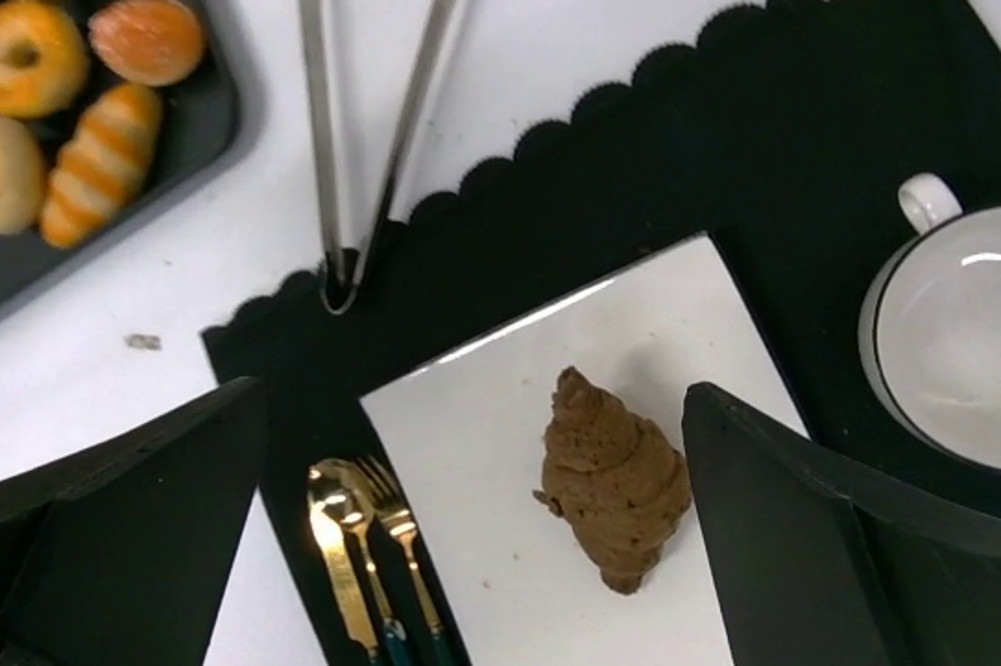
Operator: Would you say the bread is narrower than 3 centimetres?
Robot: no
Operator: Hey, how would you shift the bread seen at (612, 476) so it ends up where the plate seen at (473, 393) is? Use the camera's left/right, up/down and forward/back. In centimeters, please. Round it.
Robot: 6 centimetres left, 3 centimetres up and 8 centimetres forward
